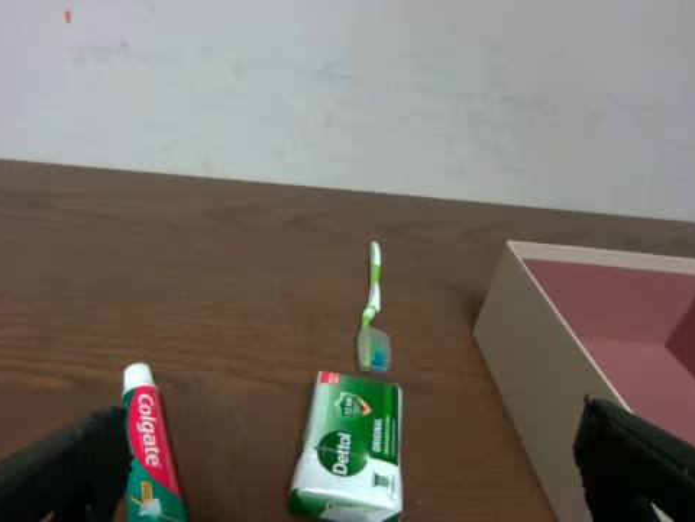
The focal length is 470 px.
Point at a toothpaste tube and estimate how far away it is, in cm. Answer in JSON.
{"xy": [155, 502], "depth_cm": 22.8}
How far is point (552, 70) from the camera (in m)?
0.57
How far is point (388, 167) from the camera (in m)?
0.62
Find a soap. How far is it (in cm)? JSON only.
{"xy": [348, 470], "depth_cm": 24.3}
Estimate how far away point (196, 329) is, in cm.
36.0
